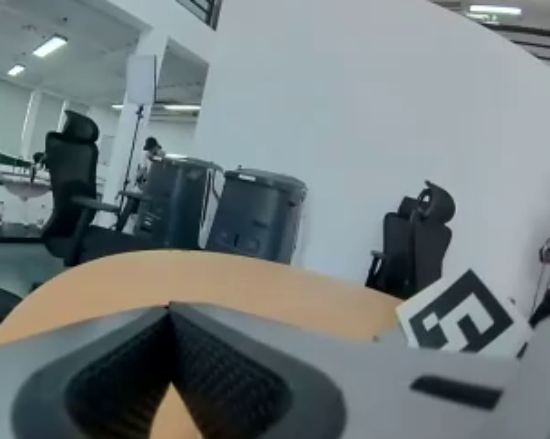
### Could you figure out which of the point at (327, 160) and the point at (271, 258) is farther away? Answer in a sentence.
The point at (327, 160) is more distant.

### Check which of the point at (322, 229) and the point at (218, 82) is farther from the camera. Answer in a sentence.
The point at (218, 82) is the farther one.

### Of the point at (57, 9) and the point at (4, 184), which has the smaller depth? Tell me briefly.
The point at (4, 184), I think.

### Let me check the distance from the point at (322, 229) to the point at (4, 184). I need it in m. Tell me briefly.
Straight line: 2.90 meters.

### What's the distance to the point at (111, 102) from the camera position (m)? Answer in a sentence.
The point at (111, 102) sits about 5.43 meters away.

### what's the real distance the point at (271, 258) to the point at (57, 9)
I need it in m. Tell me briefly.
About 3.70 meters.

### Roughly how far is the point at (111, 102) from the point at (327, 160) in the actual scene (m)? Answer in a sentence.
My estimate is 5.66 meters.

